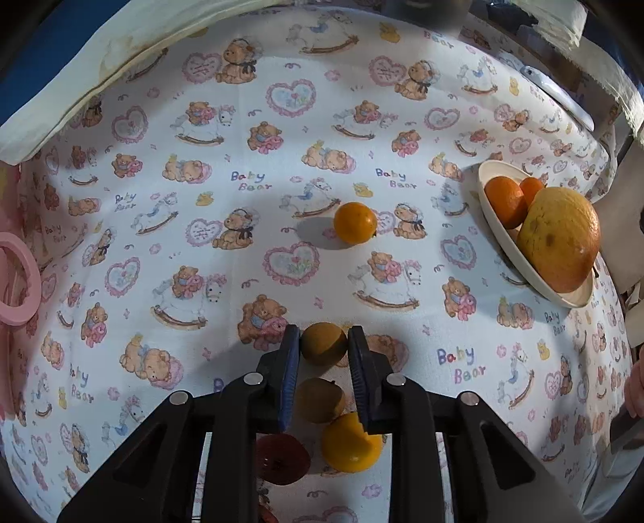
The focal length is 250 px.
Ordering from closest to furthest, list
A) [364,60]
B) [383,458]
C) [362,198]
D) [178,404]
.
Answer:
[178,404], [383,458], [364,60], [362,198]

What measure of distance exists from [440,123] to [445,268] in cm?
13.5

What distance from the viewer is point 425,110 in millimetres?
164

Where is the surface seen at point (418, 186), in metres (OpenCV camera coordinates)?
(0.092, -0.077, 0.212)

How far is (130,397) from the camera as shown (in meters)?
0.101

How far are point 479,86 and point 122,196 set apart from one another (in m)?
0.342

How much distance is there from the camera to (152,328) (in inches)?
4.94

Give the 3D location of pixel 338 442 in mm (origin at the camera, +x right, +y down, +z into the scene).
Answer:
(8, 75, 87)

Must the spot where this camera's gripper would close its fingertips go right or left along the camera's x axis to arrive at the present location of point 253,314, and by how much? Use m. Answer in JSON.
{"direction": "left", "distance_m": 0.039}

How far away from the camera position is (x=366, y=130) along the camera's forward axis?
0.620ft

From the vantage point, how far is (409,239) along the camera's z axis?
177 mm

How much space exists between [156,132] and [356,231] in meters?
0.177

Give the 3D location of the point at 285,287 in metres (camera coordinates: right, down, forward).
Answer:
(-0.021, 0.011, 0.149)

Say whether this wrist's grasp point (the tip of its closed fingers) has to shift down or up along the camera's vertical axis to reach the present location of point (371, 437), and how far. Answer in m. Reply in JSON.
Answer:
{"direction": "down", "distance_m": 0.040}

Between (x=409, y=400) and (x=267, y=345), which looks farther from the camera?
(x=267, y=345)

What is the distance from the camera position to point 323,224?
0.579 feet

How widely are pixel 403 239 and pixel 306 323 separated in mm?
95

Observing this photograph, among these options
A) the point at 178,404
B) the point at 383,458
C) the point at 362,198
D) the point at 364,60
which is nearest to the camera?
the point at 178,404

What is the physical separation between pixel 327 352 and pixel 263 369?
0.036 metres

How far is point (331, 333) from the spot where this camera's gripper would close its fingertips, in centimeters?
1.5

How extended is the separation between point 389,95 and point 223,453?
0.222m

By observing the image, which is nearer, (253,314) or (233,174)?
(253,314)

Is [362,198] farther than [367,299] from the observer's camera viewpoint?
Yes

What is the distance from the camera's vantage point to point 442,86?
14.1cm

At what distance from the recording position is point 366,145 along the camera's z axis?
20.6 centimetres

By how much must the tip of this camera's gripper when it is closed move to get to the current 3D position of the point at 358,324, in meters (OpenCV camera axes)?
(0.022, -0.002, 0.010)

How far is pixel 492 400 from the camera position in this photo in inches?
4.62
